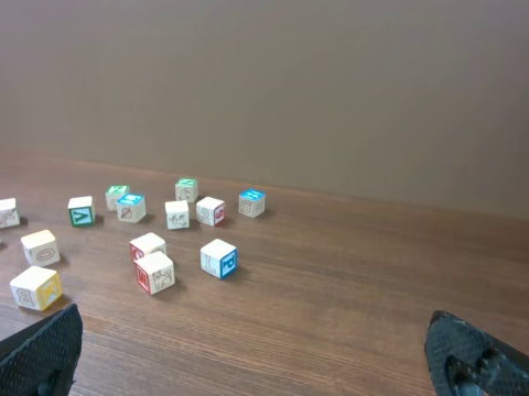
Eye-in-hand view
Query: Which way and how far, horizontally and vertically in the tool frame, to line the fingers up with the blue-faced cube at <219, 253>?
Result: left by 4.0 centimeters, down by 15.1 centimeters
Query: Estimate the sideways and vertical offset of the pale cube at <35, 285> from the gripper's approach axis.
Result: left by 21.0 centimeters, down by 14.6 centimeters
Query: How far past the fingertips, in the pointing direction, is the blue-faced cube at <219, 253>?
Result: roughly 26.3 centimeters
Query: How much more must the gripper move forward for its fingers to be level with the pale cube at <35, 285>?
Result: roughly 19.9 centimeters
